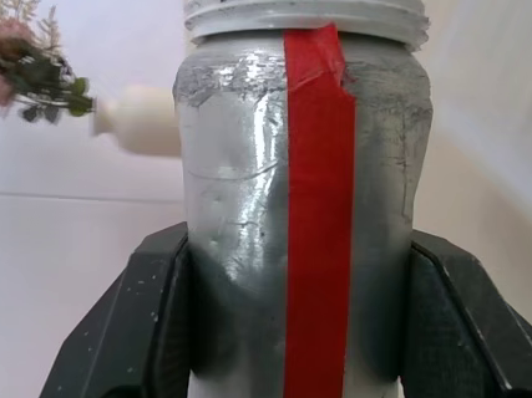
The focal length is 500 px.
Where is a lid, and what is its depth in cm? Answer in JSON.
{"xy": [270, 1], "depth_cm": 7.2}
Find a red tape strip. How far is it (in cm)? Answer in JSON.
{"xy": [320, 106], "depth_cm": 7.0}
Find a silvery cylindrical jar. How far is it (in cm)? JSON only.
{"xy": [231, 106], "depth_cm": 7.4}
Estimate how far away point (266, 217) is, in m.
0.07
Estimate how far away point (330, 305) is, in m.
0.07
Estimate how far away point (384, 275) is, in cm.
7.7
